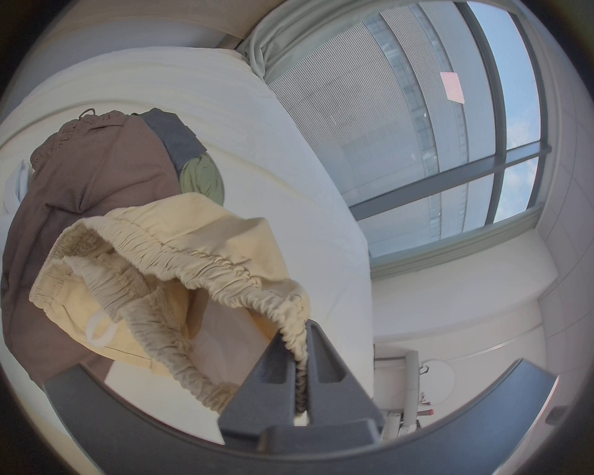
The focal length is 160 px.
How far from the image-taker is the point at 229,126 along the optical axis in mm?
392

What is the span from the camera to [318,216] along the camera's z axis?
2.397 ft

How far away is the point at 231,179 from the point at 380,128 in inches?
47.02

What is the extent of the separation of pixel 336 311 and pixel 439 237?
174.6cm

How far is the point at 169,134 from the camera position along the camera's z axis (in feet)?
0.663

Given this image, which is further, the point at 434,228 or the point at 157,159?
the point at 434,228

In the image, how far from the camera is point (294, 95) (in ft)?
2.770

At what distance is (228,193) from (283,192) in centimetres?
23.0

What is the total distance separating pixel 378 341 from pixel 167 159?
8.392 ft

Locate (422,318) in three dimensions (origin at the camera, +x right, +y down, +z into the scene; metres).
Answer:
(1.482, 0.945, 1.459)

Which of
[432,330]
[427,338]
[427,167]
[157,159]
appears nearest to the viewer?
[157,159]

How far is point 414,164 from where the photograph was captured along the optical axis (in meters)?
1.102

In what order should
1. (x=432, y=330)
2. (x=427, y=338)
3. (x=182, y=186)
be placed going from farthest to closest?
(x=427, y=338)
(x=432, y=330)
(x=182, y=186)

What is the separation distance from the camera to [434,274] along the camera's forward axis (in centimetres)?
160.1

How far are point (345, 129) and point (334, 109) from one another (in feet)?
0.558

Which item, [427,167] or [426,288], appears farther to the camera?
[426,288]

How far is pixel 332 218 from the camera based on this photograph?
2.948ft

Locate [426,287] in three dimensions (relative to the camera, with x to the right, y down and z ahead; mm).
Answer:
(1598, 609, 1599)

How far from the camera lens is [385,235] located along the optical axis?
162.4 cm

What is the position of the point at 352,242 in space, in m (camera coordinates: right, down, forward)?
(0.396, 0.034, 1.111)

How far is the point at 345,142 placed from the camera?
3.615ft

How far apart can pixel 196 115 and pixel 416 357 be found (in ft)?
9.091

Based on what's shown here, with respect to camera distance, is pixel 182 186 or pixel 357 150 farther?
pixel 357 150
